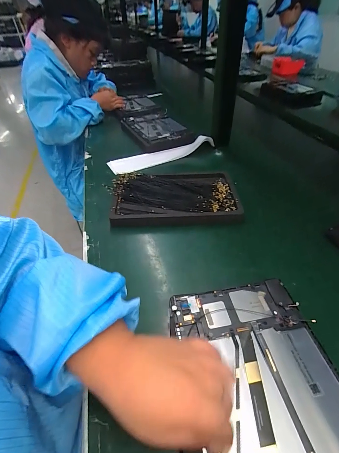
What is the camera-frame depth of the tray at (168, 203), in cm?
50.0
